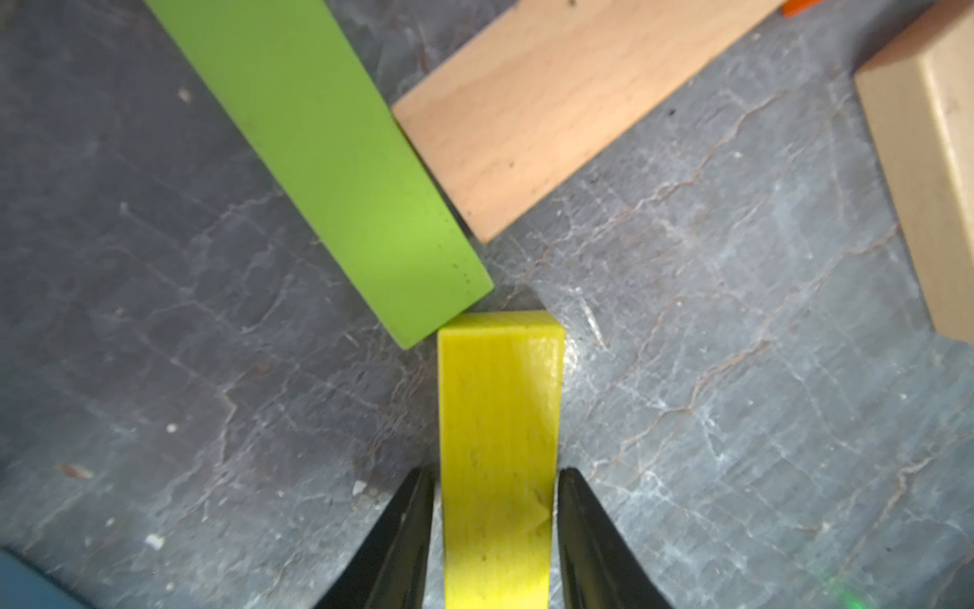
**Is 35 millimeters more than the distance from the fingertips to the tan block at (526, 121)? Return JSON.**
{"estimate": false}

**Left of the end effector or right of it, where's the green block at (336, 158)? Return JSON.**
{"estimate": "left"}

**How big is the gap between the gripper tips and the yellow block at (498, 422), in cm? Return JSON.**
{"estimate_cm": 2.8}

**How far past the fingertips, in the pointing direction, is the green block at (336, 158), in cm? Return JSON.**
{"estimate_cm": 0.6}

